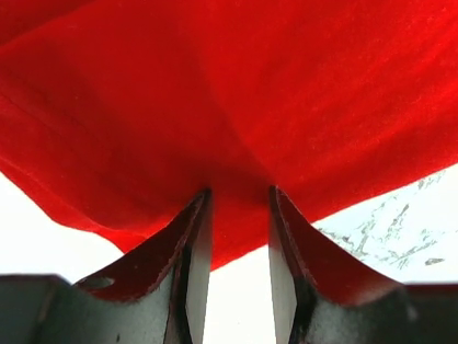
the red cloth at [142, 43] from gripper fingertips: 2.6 inches.
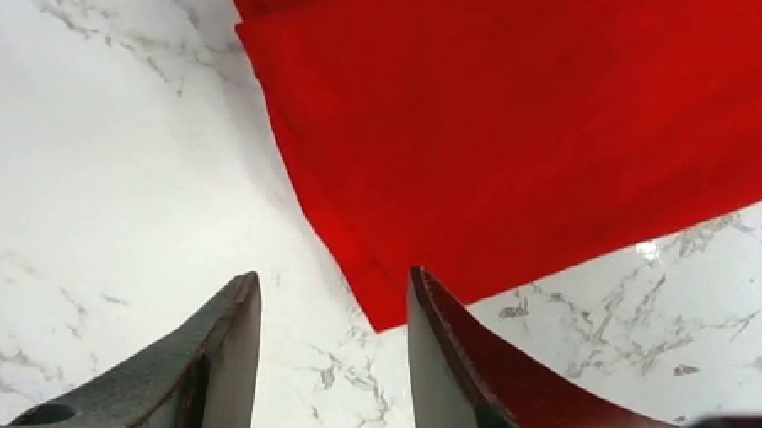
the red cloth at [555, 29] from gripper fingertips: 3.5 inches.
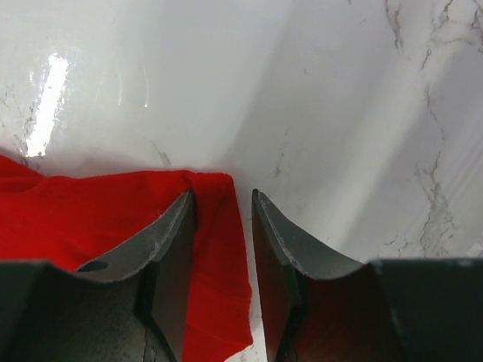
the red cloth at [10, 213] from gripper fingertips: 3.5 inches.
